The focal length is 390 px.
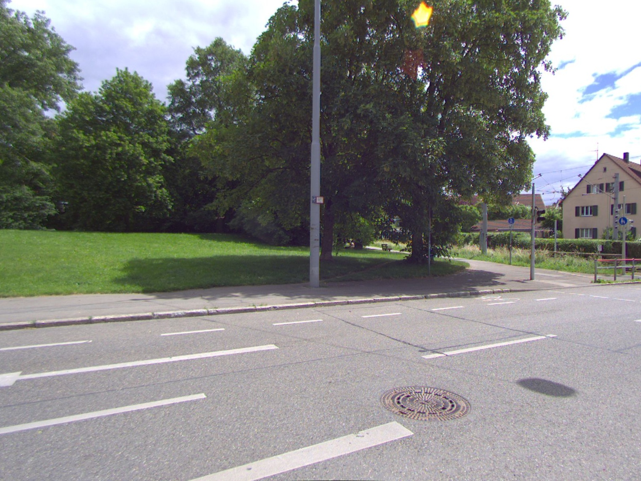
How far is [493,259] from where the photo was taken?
83.7 ft

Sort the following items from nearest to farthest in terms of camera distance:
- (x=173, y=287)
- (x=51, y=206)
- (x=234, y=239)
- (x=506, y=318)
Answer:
1. (x=506, y=318)
2. (x=173, y=287)
3. (x=234, y=239)
4. (x=51, y=206)

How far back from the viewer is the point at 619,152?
170ft

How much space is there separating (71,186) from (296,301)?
31074 millimetres

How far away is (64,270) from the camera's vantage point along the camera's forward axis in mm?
12861

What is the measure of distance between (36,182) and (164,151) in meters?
14.0

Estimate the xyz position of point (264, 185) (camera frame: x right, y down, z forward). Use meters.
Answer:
(-2.83, -2.66, 20.24)

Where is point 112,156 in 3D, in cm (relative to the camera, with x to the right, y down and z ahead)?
(-1729, -668, 3381)

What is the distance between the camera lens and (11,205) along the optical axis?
37.7 meters

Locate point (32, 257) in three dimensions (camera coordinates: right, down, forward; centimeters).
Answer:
(-1140, 63, 1622)

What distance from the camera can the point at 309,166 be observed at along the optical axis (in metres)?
12.1

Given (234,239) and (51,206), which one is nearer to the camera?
(234,239)

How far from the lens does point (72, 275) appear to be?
39.2 feet

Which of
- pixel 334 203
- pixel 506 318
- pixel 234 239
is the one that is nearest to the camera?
pixel 506 318

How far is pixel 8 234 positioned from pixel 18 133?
15.2 m

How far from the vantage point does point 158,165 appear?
3545 cm

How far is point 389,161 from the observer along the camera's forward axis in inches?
477

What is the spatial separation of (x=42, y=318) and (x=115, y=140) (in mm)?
31802

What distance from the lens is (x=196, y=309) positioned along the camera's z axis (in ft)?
27.5

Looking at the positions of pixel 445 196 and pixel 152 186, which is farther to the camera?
pixel 152 186

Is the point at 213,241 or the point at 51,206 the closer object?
the point at 213,241

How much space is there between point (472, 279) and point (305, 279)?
625 cm

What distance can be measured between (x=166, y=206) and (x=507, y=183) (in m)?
30.0
